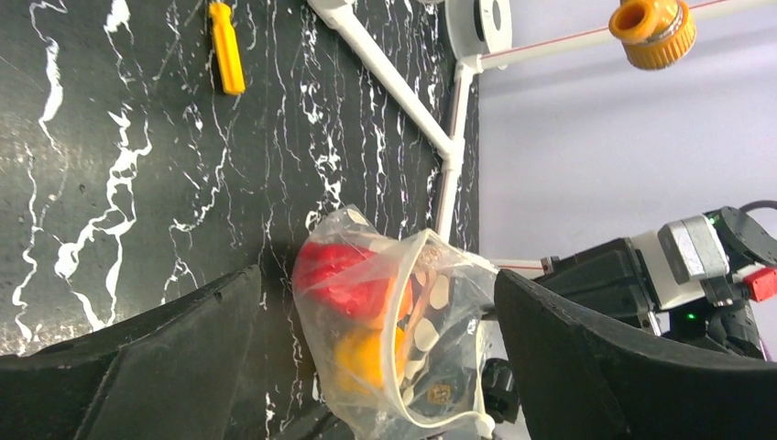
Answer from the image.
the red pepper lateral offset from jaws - Left 1.7 centimeters
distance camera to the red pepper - 32.0 centimeters
